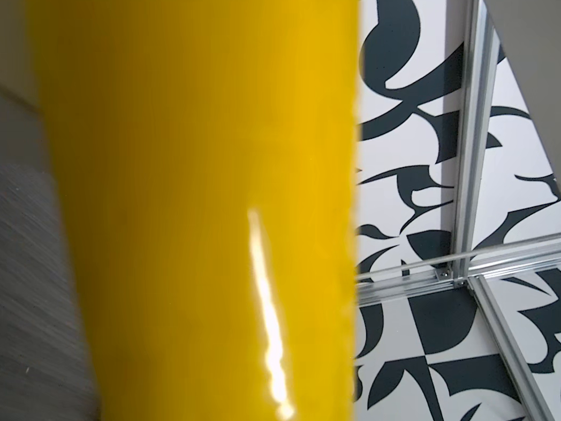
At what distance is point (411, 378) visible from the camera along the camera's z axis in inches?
29.28

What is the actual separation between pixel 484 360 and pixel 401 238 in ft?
0.89

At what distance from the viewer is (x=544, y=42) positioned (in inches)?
8.35

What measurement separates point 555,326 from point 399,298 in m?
0.29

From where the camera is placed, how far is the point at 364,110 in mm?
547

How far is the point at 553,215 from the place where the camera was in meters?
0.74

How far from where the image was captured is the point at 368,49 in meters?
0.48

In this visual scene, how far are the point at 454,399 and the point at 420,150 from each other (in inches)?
17.86

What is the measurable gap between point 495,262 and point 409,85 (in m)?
0.49

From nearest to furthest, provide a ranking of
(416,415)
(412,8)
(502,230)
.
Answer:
1. (412,8)
2. (416,415)
3. (502,230)

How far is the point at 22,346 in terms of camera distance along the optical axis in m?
0.20

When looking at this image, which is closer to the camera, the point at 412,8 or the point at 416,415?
the point at 412,8

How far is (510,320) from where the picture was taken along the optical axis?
2.504 ft

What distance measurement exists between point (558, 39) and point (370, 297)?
72.0cm

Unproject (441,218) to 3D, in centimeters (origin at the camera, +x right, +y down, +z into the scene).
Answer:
(31.2, 1.7, 72.6)

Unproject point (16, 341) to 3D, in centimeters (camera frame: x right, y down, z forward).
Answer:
(-15.2, 7.0, 19.5)

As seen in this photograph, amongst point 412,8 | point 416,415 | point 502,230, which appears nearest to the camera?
point 412,8

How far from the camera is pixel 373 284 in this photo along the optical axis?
0.87 m

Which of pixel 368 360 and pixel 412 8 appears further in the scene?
pixel 368 360

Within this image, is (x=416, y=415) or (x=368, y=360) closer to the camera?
(x=416, y=415)

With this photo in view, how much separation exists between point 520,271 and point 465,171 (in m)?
0.36

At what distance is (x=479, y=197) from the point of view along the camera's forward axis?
27.13 inches

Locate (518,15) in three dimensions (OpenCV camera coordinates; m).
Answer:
(0.144, -0.110, 0.232)
